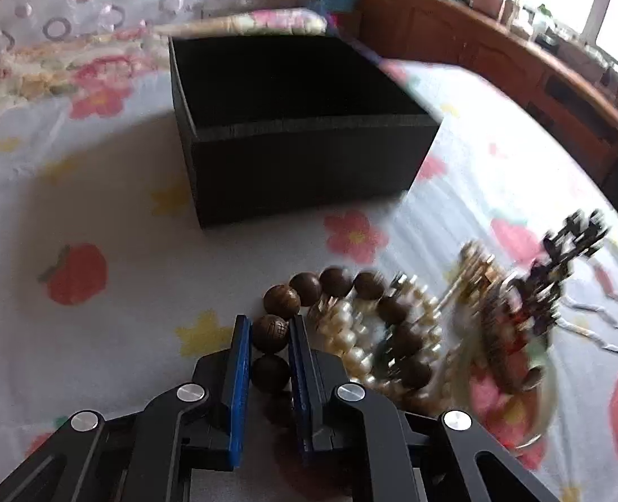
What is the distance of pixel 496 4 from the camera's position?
111.3 cm

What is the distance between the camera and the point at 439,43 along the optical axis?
49.92 inches

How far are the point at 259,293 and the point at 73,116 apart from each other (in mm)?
203

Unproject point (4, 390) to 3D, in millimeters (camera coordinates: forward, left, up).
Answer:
(95, 127, -62)

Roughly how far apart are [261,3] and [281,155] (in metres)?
2.084

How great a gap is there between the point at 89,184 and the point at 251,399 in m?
0.149

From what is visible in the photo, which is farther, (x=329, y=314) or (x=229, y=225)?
(x=229, y=225)

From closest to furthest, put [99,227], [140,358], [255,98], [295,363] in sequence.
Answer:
1. [295,363]
2. [140,358]
3. [99,227]
4. [255,98]

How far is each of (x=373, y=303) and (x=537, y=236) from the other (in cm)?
16.5

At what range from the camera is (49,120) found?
19.8cm

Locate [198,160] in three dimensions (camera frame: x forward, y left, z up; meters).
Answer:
(0.128, 0.043, 0.036)

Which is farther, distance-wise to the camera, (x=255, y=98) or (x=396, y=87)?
(x=255, y=98)

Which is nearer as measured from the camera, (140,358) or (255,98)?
(140,358)

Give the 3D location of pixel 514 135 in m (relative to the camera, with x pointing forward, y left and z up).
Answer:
(0.306, -0.220, 0.117)

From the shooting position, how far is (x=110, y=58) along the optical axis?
31.42 inches

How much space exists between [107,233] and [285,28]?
114.8cm

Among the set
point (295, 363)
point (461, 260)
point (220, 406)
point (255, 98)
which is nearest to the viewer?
point (220, 406)

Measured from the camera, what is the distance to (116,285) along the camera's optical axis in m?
0.138

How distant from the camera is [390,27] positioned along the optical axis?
144.9 cm

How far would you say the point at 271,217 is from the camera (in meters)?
0.178

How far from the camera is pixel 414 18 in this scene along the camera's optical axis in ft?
4.293

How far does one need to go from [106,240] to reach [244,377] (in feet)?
0.359

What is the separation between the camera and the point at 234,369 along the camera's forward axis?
0.289 ft
